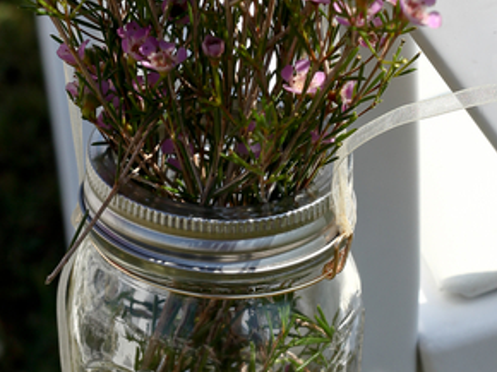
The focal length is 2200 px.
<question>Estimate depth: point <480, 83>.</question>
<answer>Approx. 23.7 inches</answer>
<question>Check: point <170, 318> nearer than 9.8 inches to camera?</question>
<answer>No</answer>
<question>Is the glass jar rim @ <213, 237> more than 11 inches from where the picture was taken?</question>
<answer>Yes</answer>
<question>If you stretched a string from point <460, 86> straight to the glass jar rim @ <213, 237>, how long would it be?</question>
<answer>Approx. 3.3 inches</answer>
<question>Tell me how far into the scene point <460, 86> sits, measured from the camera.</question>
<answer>Approx. 23.9 inches</answer>
